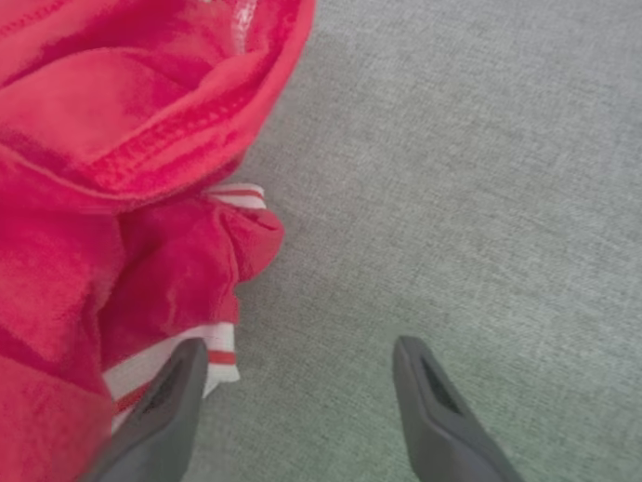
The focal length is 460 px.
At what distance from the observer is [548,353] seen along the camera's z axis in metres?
0.140

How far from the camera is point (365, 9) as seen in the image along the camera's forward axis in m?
0.197

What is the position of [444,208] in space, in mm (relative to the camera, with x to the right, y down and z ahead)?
(41, -10, 159)

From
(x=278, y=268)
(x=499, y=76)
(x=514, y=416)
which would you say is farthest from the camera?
(x=499, y=76)

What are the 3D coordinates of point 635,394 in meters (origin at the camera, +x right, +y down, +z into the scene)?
(0.091, 0.044, 0.134)

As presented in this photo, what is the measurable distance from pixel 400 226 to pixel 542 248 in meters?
0.045

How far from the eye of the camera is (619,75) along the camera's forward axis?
17.9 centimetres

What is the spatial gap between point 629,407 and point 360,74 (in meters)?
0.142

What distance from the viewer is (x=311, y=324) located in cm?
14.6

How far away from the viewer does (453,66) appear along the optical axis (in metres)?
0.183

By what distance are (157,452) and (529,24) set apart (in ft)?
0.660

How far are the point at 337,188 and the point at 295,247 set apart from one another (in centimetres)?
2.6

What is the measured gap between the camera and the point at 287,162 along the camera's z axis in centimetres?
16.9

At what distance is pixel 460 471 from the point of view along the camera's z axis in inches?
2.84

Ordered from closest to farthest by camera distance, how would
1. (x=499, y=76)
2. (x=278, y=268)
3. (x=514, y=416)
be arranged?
(x=514, y=416) < (x=278, y=268) < (x=499, y=76)

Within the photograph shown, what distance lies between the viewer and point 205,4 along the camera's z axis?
0.125 m

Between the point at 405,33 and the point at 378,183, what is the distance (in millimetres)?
70

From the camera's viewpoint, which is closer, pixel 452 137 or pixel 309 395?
pixel 309 395

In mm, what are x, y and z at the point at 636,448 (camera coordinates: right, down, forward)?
(88, 58, 129)

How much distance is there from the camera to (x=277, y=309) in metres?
0.149

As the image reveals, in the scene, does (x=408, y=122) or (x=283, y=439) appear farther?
(x=408, y=122)

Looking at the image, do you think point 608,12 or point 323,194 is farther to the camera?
point 608,12
